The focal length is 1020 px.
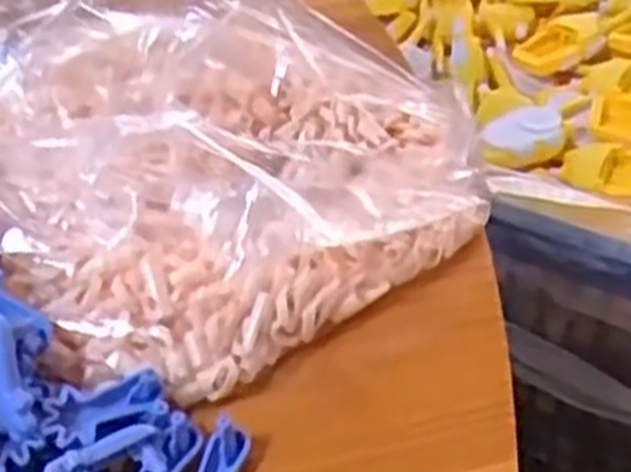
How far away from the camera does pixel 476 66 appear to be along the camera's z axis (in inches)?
46.37

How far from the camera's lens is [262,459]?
33.4 centimetres

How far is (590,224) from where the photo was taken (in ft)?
2.802

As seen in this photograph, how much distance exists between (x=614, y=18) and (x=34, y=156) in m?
0.951

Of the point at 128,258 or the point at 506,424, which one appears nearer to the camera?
the point at 506,424

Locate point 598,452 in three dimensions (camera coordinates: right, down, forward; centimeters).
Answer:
(29.7, 22.7, 106.1)

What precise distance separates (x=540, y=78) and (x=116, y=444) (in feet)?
3.075

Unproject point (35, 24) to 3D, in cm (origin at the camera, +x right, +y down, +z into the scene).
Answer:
(-11.3, -8.5, 41.9)

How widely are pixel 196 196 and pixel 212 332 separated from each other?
49 mm

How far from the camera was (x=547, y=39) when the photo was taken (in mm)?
1185

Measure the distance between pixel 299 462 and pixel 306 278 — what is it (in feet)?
0.221

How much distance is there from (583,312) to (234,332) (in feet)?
1.961

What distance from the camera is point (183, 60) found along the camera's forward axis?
42.3 cm

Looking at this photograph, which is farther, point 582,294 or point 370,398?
point 582,294

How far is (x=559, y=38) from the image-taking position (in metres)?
1.179

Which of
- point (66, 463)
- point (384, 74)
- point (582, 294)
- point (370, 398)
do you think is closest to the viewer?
point (66, 463)

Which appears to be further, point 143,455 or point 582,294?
point 582,294

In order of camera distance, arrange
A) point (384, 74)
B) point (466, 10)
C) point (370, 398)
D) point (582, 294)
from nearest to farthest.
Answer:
1. point (370, 398)
2. point (384, 74)
3. point (582, 294)
4. point (466, 10)

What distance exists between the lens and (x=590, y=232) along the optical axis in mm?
853

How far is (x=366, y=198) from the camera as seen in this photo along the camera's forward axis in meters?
0.369

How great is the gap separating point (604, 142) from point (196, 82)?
703mm

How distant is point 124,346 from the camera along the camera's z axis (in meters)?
0.352

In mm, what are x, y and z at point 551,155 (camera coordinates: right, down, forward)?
(244, -83, 1049)
